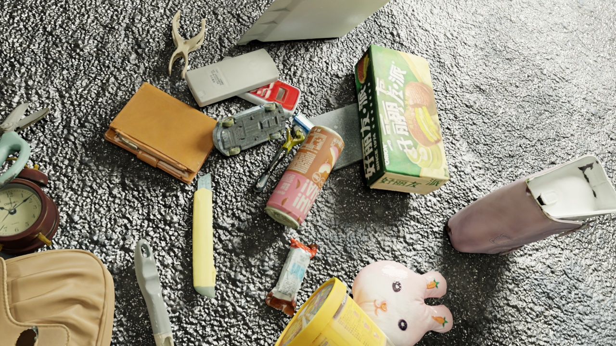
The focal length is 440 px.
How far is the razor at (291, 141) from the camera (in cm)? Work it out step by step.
Edges: (306, 118), (253, 190)
Physical span across the line of sight ≈ 13.6 cm
Span in pixels = sqrt((306 - 253)^2 + (190 - 118)^2) = 89 px
Distance = focal length * physical span / span in pixels = 440 * 13.6 / 89 = 67.2 cm
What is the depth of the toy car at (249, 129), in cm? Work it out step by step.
Edges: (213, 142), (284, 116)
Physical span across the line of sight ≈ 11.2 cm
Span in pixels = sqrt((284 - 213)^2 + (142 - 116)^2) = 76 px
Distance = focal length * physical span / span in pixels = 440 * 11.2 / 76 = 64.8 cm
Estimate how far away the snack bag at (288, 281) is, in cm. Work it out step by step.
Edges: (302, 243), (278, 310)
Physical span across the line of sight ≈ 9.7 cm
Span in pixels = sqrt((302 - 278)^2 + (310 - 243)^2) = 71 px
Distance = focal length * physical span / span in pixels = 440 * 9.7 / 71 = 60.1 cm
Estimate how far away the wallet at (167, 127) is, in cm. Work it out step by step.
Edges: (121, 109), (208, 156)
Physical span across the line of sight ≈ 13.8 cm
Span in pixels = sqrt((208 - 121)^2 + (156 - 109)^2) = 99 px
Distance = focal length * physical span / span in pixels = 440 * 13.8 / 99 = 61.3 cm
